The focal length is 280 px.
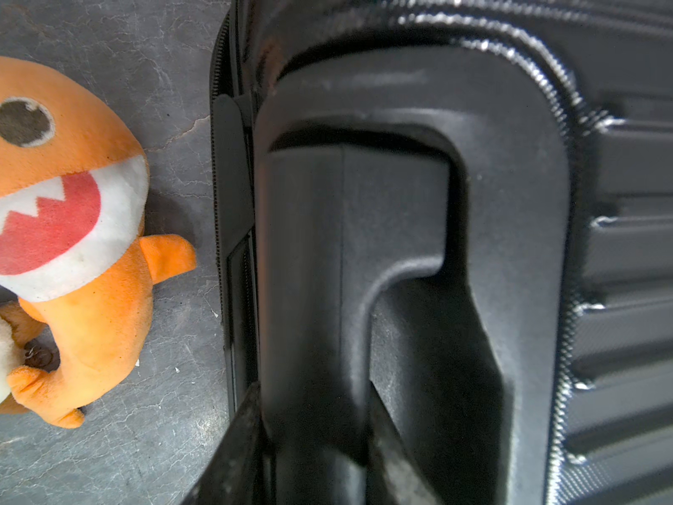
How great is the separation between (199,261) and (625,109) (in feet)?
0.808

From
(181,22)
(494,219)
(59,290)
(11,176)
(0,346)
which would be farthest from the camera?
(181,22)

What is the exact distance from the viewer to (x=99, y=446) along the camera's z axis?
0.219 meters

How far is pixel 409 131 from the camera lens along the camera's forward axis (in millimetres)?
62

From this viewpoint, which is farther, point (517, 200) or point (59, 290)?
point (59, 290)

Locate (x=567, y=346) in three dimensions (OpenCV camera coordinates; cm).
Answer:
(6.3, 2.4, 8.4)

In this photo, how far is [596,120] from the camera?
7.2 cm

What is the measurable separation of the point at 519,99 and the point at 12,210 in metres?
0.201

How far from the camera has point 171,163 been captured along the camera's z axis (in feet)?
0.710

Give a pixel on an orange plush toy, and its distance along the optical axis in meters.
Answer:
[40, 219], 0.126 meters

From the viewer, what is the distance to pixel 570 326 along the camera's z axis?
0.083 meters

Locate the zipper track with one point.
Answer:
(217, 174)

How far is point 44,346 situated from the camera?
198 millimetres

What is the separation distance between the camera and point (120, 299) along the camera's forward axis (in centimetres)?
16.4

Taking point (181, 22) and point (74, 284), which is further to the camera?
point (181, 22)

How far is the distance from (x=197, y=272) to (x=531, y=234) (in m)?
0.229

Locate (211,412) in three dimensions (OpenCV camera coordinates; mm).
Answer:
(-111, 132, 245)

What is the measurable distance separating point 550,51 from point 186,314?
0.844 feet

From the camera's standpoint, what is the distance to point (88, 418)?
8.44 inches
